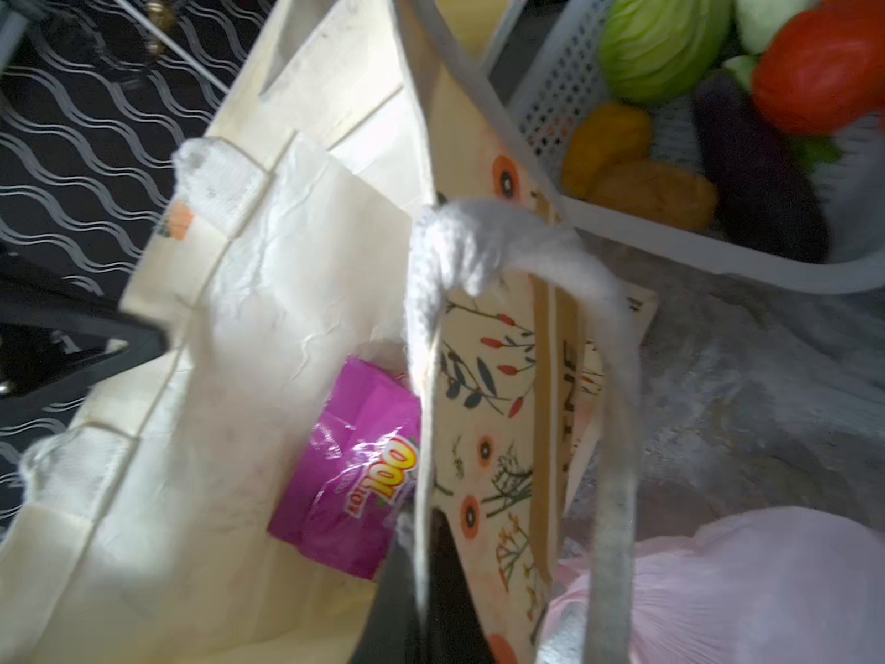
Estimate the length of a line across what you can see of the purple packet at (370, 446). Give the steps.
Actual size ≈ 12.7 cm
Edges: (317, 561), (399, 384)
Apparent size = √((399 - 317)² + (561 - 384)²) = 195 px
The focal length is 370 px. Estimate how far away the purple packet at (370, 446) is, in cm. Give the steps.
Depth = focal length · actual size / apparent size = 370 · 12.7 / 195 = 24.1 cm
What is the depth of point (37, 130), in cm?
45.3
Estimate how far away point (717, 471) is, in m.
0.253
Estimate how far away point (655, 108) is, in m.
0.343
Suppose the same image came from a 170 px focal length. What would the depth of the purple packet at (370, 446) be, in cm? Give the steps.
Depth = focal length · actual size / apparent size = 170 · 12.7 / 195 = 11.1 cm
